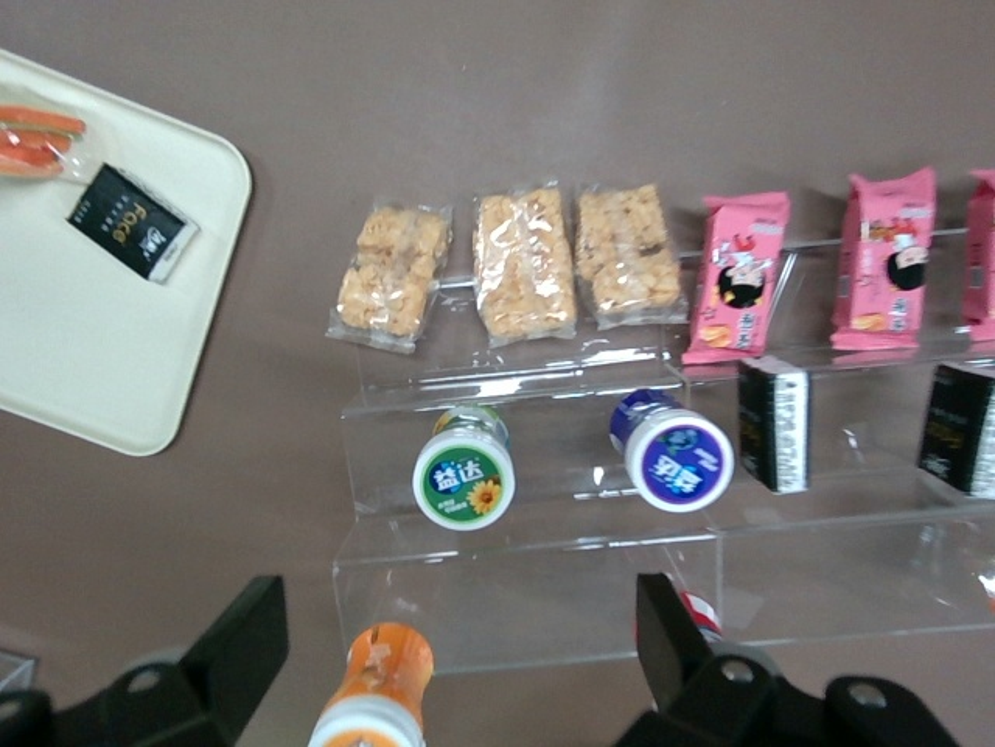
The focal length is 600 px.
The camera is forty-eight centimetres above the table.
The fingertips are thirty-four centimetres off the table.
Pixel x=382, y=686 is twenty-one centimetres above the table.
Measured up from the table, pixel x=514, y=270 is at four centimetres.
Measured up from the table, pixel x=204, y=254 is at zero centimetres.
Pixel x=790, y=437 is fourteen centimetres above the table.
